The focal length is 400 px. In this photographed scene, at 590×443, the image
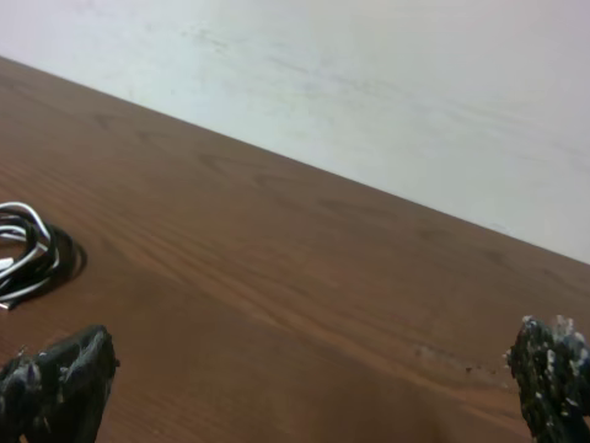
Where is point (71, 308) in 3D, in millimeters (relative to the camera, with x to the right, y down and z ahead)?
(-172, 67, 311)

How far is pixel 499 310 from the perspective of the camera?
1.331 ft

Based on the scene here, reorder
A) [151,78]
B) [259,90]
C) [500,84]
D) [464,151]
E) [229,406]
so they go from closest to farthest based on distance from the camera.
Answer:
1. [229,406]
2. [500,84]
3. [464,151]
4. [259,90]
5. [151,78]

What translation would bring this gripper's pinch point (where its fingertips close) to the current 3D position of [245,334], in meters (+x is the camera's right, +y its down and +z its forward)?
(-0.042, 0.056, 0.225)

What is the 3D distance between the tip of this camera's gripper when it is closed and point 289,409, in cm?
20.0

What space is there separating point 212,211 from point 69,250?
154 millimetres

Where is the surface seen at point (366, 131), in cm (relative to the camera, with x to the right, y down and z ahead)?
(10.9, -13.6, 59.9)

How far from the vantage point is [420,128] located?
0.568 metres

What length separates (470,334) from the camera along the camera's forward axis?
1.208 ft

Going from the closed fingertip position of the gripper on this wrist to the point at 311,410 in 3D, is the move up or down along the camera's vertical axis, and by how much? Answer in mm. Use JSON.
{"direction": "down", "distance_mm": 95}

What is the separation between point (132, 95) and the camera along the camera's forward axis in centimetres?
72.5

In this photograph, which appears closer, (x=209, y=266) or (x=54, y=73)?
(x=209, y=266)

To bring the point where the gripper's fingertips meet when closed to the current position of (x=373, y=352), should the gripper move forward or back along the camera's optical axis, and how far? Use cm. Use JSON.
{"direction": "forward", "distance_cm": 23.3}

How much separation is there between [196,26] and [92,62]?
9.21 inches

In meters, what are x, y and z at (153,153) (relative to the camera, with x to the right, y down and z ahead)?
(-0.199, -0.096, 0.564)

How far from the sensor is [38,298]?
1.027ft

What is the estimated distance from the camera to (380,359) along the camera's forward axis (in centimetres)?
32.3

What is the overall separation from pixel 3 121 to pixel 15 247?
309 millimetres

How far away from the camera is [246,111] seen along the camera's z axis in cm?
65.6

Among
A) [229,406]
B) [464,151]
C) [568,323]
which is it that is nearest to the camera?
[229,406]

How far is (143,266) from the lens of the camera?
0.366 meters

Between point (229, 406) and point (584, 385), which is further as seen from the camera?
point (229, 406)

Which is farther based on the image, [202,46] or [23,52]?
[23,52]

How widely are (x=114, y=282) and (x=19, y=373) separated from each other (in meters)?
0.292

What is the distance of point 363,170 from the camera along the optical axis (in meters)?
0.627

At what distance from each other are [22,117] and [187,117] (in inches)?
9.49

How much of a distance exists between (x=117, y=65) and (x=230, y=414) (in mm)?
661
